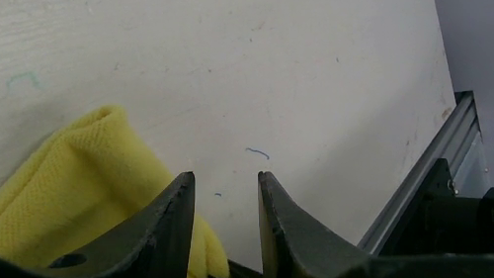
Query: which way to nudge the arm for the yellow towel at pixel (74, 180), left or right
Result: Confirmed: left.
